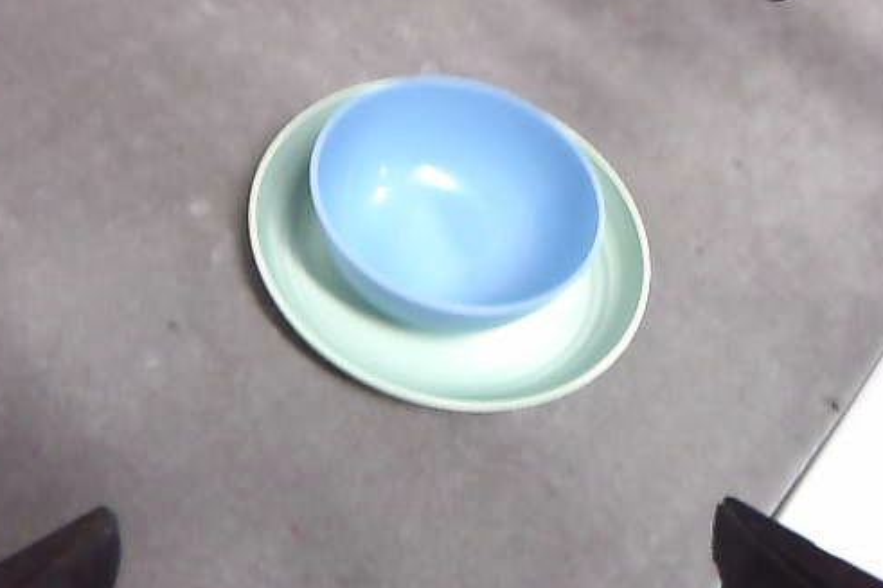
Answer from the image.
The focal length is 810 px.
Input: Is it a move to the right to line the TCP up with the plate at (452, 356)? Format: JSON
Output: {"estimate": true}
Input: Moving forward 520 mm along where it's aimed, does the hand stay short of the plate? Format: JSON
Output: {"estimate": false}
